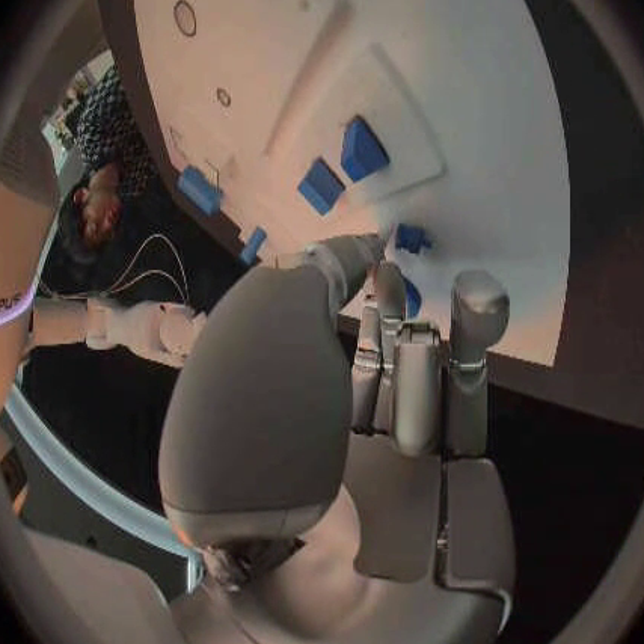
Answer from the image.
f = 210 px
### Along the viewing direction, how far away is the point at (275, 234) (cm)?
approximately 25.2 centimetres

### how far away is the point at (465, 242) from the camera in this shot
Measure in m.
approximately 0.096 metres

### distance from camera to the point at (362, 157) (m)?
approximately 0.074 metres

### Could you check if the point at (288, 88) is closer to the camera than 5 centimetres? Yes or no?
no

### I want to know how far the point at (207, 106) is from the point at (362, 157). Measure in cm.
approximately 14.1 centimetres

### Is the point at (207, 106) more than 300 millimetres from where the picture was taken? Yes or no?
no

